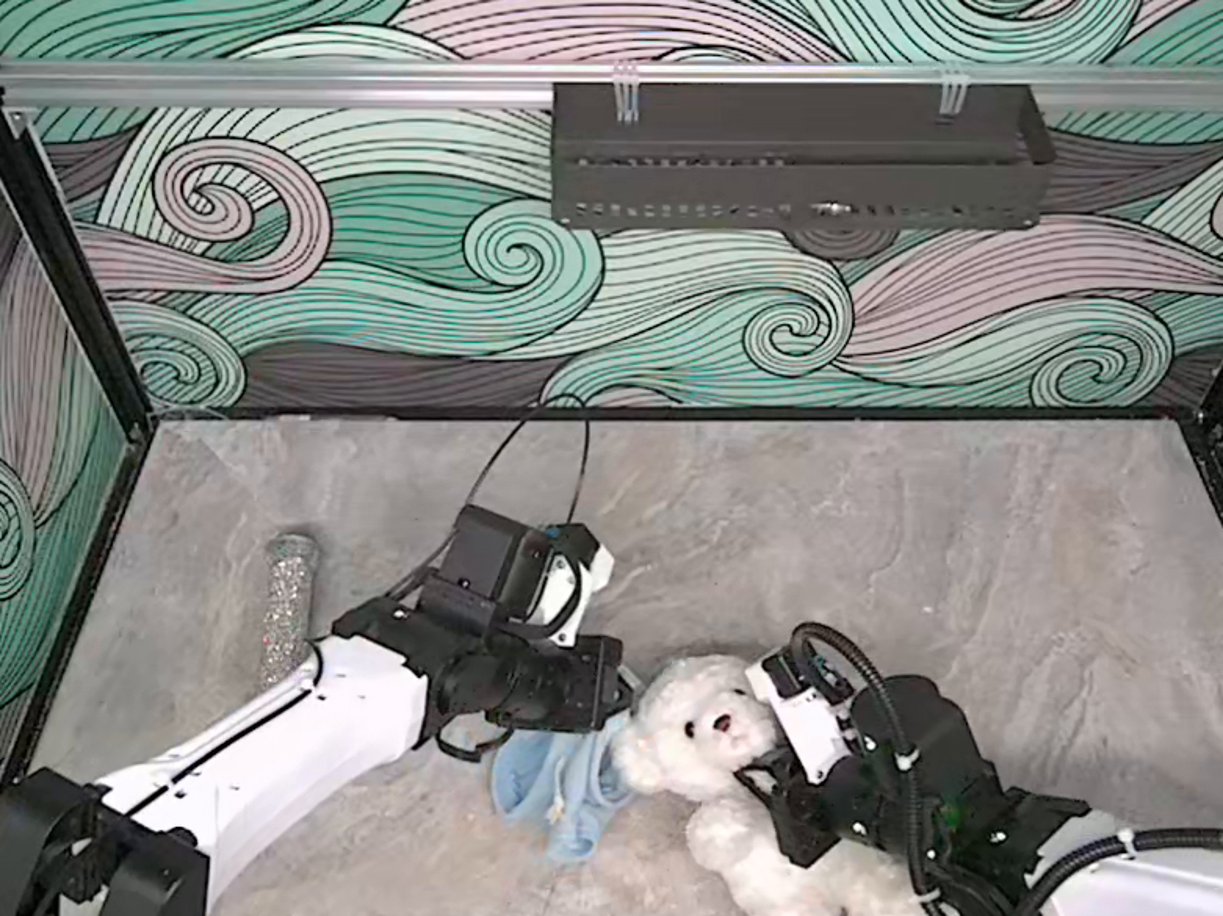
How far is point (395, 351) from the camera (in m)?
1.245
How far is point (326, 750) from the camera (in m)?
0.558
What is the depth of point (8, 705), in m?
1.034
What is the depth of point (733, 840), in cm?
79.2
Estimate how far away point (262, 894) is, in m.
0.894
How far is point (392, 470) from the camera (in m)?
1.195
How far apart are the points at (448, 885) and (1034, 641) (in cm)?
56.6
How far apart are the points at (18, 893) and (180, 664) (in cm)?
60.6
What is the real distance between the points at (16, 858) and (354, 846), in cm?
48.8
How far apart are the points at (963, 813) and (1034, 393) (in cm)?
70.6
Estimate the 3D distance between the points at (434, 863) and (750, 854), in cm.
26.7
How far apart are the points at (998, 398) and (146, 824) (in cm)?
103.1
